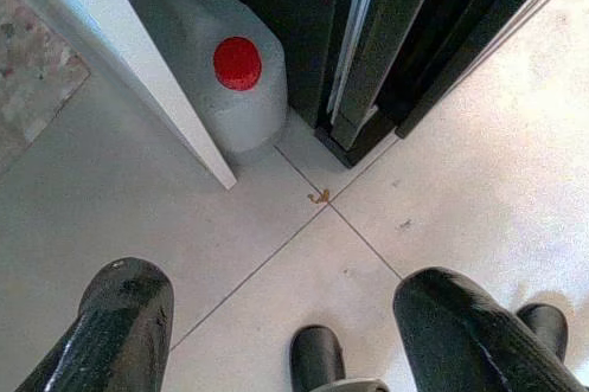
Planning a pinch grasp on the red cap: how wide is it?
A: 1.2 cm
B: 0.6 cm
C: 4.4 cm
D: 2.3 cm
C

Looking at this photo, what's the depth of the red cap?
A: 44.3 cm
B: 23.8 cm
A

